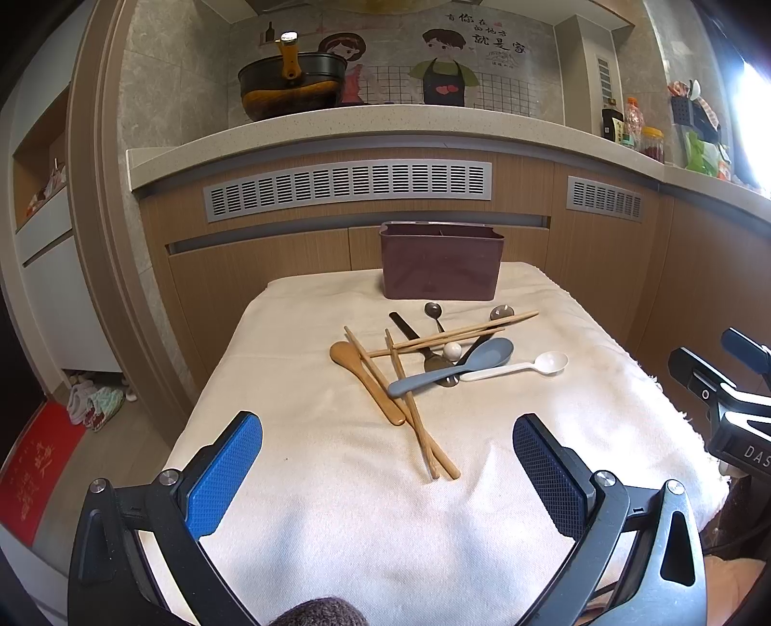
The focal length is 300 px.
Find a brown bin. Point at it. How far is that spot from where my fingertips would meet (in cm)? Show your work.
Where the fingertips would meet: pixel (385, 403), depth ≈ 13.1 cm
Brown bin: pixel (441, 263), depth ≈ 42.4 cm
Forward = object depth - fingertip depth = 42.4 - 13.1 = 29.3 cm
Right of the fingertips ≈ 8.2 cm
Down from the fingertips ≈ -12.7 cm
Straight-line distance = √(forward² + right² + down²) = √(29.3² + 8.2² + (-12.7)²) = 33.0 cm
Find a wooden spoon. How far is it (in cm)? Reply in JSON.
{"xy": [369, 383], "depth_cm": 29.5}
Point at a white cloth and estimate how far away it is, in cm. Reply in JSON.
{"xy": [347, 506], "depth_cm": 18.0}
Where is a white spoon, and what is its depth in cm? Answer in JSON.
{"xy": [518, 367], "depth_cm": 29.9}
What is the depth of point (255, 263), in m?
0.58
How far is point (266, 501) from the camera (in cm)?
17.8
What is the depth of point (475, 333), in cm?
36.2
